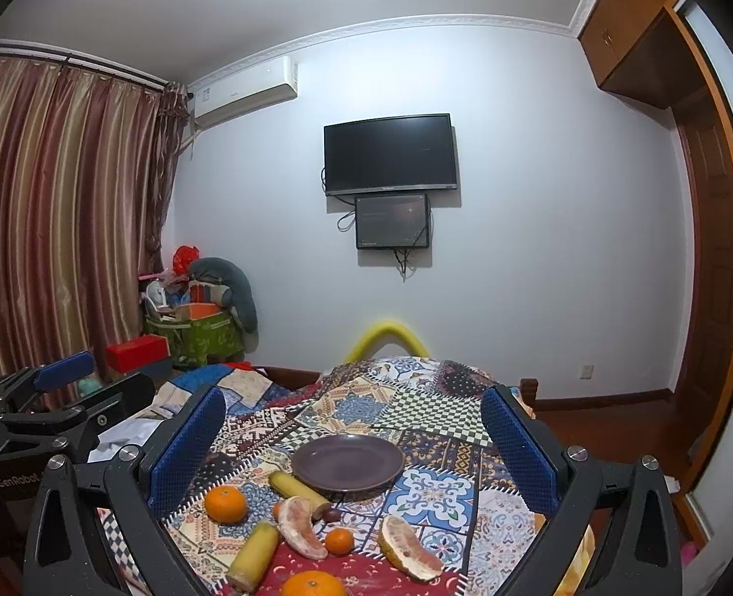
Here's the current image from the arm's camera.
the surface at (529, 264) distance from lens: 4.9 feet
camera-to-surface at (608, 340) distance: 4.6 feet
depth at the surface at (257, 192): 5.9 feet
the surface at (342, 278) distance to camera: 5.8 feet
camera depth of the surface at (558, 458): 0.2 feet
the surface at (600, 290) depth estimate: 4.5 feet
the surface at (363, 387) camera depth: 2.6 feet
